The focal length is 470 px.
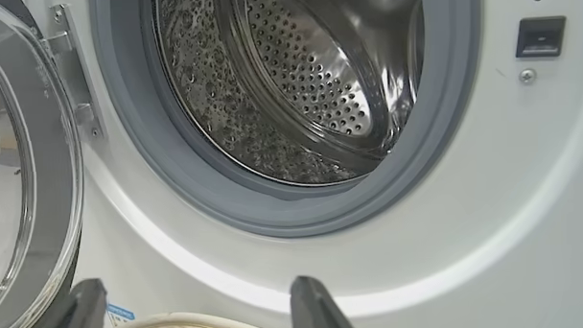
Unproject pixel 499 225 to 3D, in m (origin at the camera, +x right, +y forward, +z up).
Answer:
(0.140, 0.350, -0.043)

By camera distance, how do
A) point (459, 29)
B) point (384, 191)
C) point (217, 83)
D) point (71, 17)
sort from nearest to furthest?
point (459, 29)
point (384, 191)
point (71, 17)
point (217, 83)

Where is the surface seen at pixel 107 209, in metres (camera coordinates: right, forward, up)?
(-0.219, 0.535, -0.052)

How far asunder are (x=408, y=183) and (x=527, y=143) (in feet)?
0.260

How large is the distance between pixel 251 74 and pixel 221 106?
0.102 m

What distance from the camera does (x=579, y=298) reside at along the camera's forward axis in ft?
1.087

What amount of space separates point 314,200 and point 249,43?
17.02 inches

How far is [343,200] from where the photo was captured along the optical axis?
15.79 inches

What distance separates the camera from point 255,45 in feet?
2.575

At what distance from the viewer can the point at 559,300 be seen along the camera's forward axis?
0.338m

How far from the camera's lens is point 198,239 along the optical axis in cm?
50.7

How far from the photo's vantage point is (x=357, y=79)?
749 mm

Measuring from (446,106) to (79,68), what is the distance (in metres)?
0.345

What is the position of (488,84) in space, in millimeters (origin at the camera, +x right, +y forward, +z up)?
(117, 320, 47)

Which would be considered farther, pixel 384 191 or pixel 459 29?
pixel 384 191

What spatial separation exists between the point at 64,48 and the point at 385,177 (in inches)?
12.84

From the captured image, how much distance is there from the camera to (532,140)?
32.1 cm

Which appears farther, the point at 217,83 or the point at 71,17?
the point at 217,83

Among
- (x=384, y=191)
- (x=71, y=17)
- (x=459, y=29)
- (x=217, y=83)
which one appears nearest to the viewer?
(x=459, y=29)

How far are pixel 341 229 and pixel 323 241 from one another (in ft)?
0.078

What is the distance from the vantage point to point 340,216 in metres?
0.409

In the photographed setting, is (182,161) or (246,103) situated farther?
(246,103)

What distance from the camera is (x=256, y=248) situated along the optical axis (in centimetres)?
47.6
